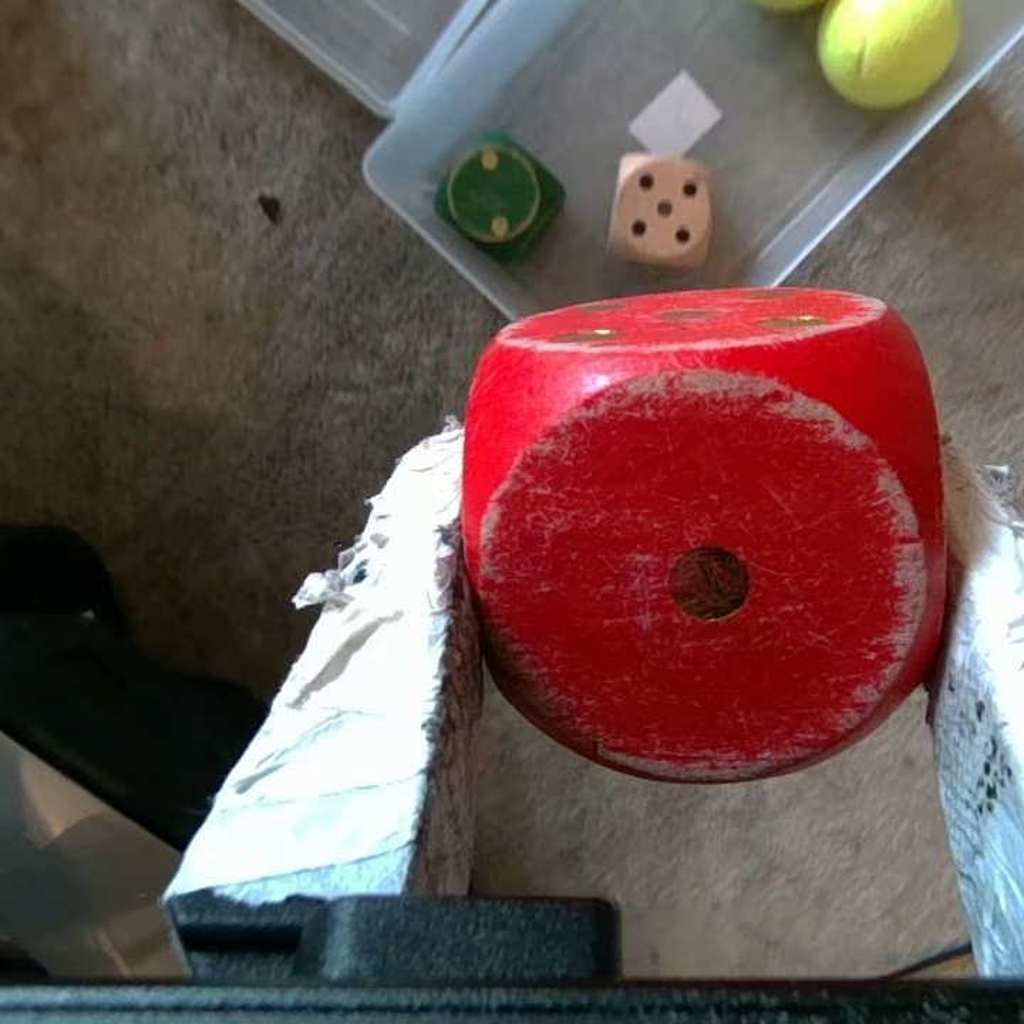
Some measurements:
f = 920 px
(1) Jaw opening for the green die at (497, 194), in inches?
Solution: 2.1
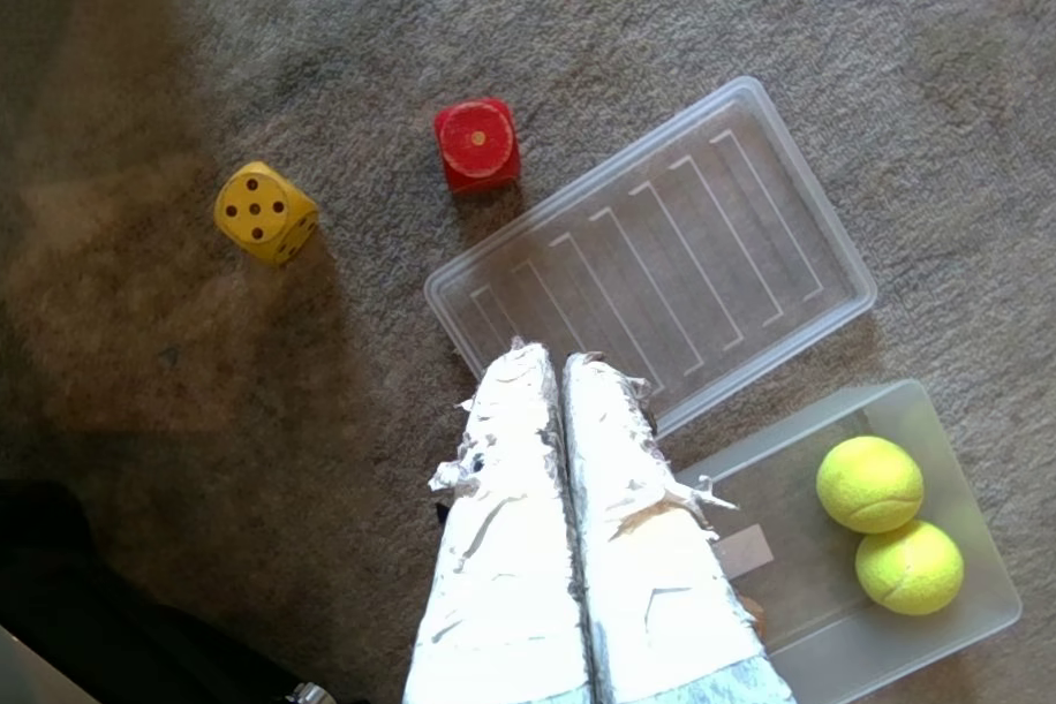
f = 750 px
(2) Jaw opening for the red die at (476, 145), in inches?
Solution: 1.9
